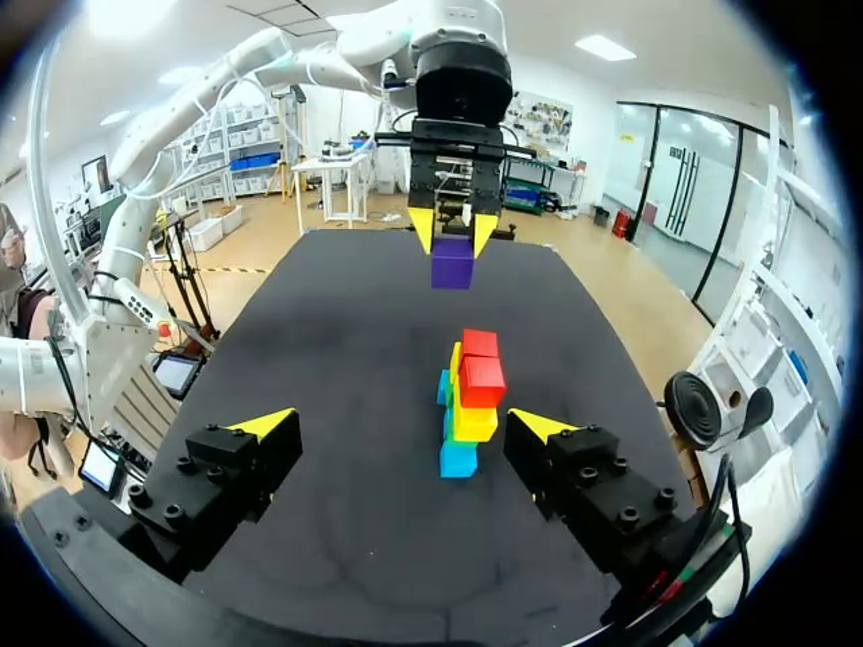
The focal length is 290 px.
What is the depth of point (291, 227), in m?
2.735
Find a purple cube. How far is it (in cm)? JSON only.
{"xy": [451, 252], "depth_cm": 20.9}
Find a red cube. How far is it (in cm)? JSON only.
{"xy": [480, 376], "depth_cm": 20.7}
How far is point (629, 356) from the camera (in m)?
0.395
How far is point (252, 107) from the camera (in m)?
2.959
